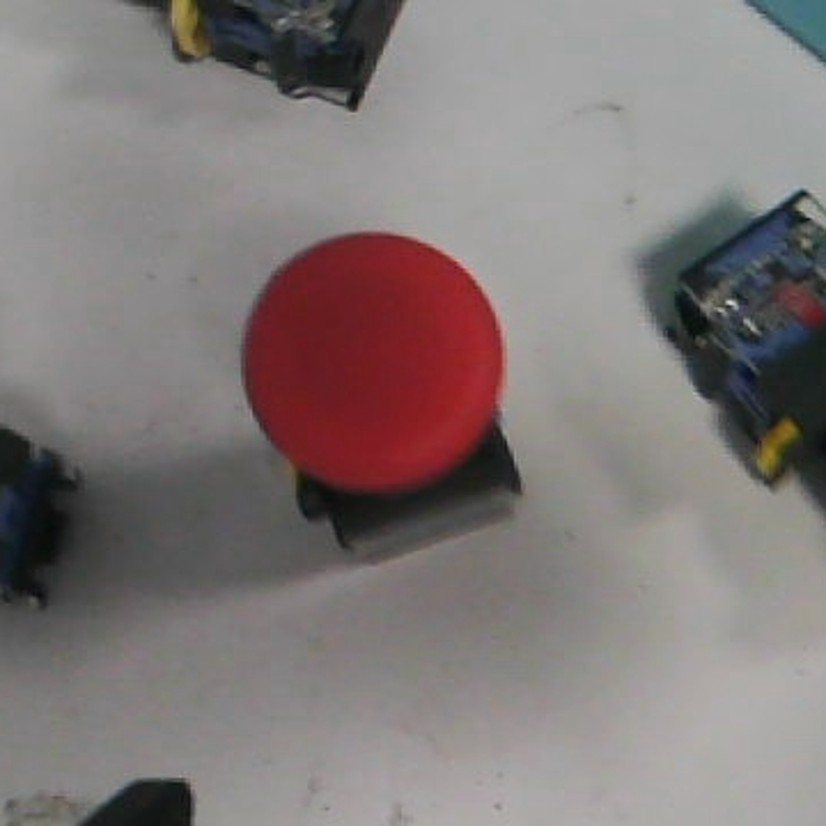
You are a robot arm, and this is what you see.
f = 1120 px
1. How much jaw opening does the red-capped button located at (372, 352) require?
Roughly 3.8 cm.
